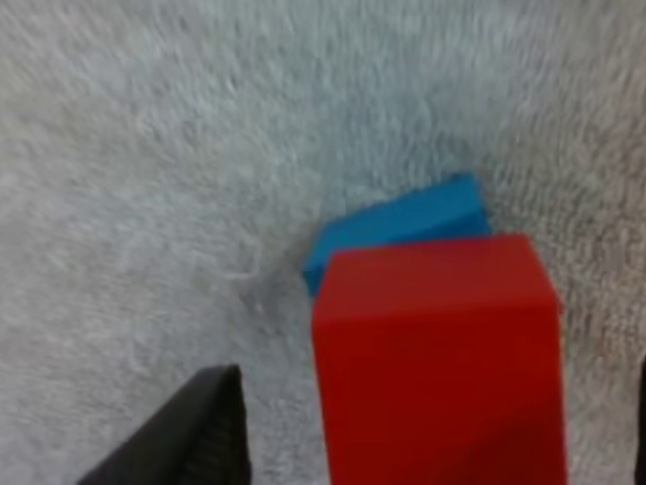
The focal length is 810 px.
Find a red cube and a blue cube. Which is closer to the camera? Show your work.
Red cube: at (435, 357), depth ~ 12.1 cm
Blue cube: at (402, 222), depth ~ 17.8 cm
Comparison: 12.1 < 17.8
Closer: red cube
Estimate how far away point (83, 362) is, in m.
0.21
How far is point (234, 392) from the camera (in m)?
0.11
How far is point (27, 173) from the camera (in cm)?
19.8
